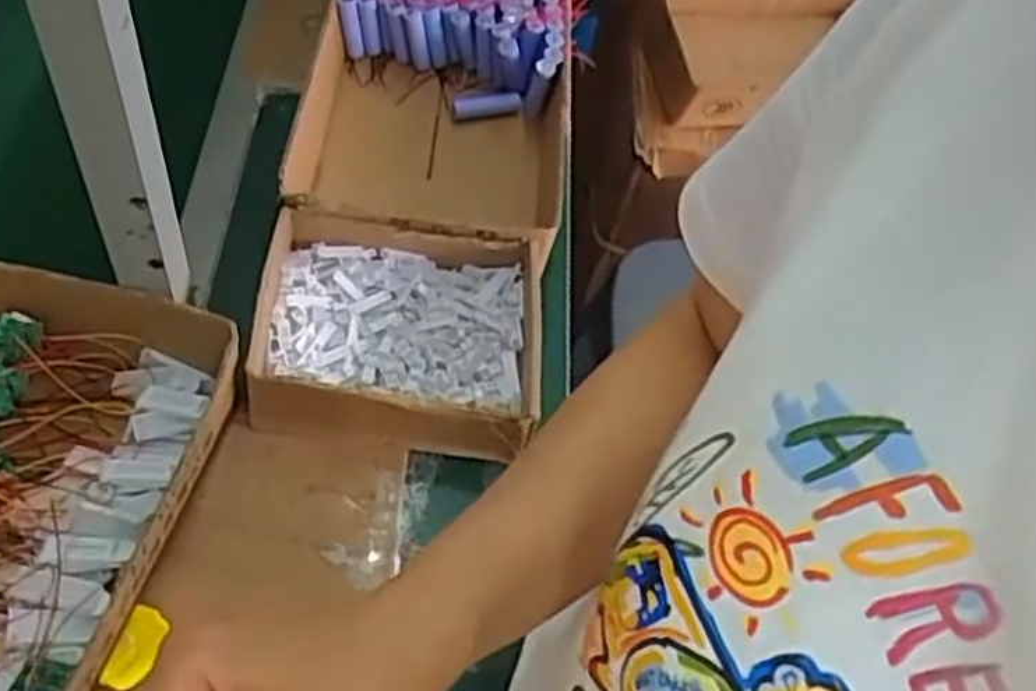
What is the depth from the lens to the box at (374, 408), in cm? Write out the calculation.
Edges: (253, 319), (540, 361)
Real size across the view ≈ 22.4 cm
Size in pixels = sqrt((540 - 253)^2 + (361 - 319)^2) = 290 px
Focal length ≈ 960 px
Distance from the camera = focal length * real size / size in pixels = 960 * 22.4 / 290 = 74.2 cm
